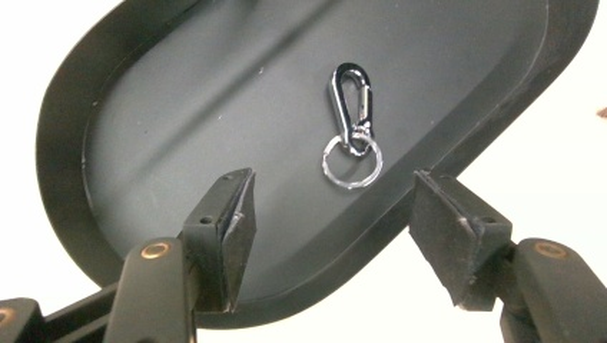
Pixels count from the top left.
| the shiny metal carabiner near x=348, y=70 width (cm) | 2.0 |
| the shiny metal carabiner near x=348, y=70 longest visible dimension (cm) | 4.9 |
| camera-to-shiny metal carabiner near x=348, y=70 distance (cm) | 16.8 |
